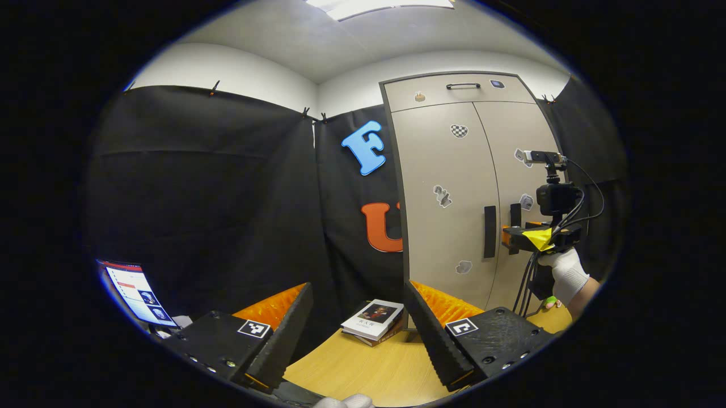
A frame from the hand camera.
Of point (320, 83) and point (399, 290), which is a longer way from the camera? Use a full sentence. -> Between point (320, 83) and point (399, 290), the object deeper in the scene is point (320, 83).
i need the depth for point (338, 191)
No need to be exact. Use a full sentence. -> The z-distance from the camera to point (338, 191) is 43 inches.
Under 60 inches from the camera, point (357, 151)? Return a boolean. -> True
